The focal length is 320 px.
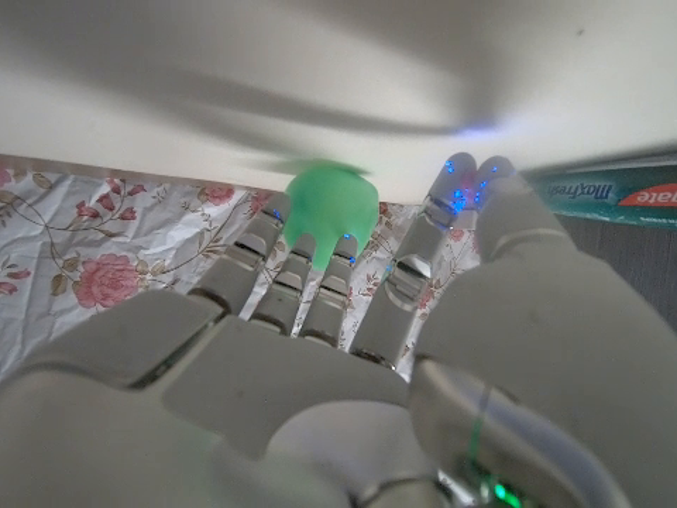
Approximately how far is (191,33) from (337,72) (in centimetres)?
3.9

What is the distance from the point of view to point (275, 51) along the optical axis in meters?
0.085

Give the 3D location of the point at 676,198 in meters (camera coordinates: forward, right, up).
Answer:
(0.144, 0.155, 0.023)

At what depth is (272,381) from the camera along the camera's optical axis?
6.2cm

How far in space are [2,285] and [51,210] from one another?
112 mm

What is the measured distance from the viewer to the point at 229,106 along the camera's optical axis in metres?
0.124

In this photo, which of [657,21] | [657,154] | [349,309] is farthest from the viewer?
[349,309]

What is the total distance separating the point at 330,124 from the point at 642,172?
0.156 m

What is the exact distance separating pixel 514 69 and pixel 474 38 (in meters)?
0.020

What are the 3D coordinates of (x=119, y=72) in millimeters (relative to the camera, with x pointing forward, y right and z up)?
(101, -68, 52)

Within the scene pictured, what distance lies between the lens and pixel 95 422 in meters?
0.049

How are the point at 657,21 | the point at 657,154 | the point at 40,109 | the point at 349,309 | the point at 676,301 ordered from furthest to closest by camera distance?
the point at 676,301 → the point at 349,309 → the point at 657,154 → the point at 40,109 → the point at 657,21

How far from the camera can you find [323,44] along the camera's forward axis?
8.1cm

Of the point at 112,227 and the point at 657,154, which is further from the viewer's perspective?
the point at 112,227

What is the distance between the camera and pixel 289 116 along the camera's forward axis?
5.19 inches

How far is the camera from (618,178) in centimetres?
16.6

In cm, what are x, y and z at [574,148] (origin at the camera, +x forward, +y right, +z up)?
(15.7, 11.7, 4.8)

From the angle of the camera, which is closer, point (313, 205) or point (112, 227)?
point (313, 205)

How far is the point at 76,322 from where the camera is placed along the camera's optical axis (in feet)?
1.553

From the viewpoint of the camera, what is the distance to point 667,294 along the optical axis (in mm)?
1427

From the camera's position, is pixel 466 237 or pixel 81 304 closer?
pixel 81 304

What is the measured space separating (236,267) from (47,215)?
0.509 m

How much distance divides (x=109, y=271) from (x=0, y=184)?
160 millimetres
